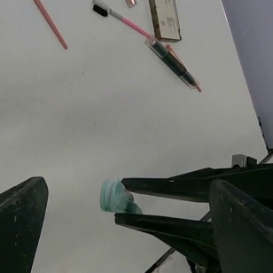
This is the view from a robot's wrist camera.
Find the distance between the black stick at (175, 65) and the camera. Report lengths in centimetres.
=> 56.5 cm.
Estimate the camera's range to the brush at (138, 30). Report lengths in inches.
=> 20.8 in.
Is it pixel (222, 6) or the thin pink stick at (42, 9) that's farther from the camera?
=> Pixel (222, 6).
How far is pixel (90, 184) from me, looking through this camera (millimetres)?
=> 441 mm.
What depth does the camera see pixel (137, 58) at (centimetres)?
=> 52.3 cm.
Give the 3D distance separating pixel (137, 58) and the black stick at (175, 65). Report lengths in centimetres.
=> 7.4 cm.
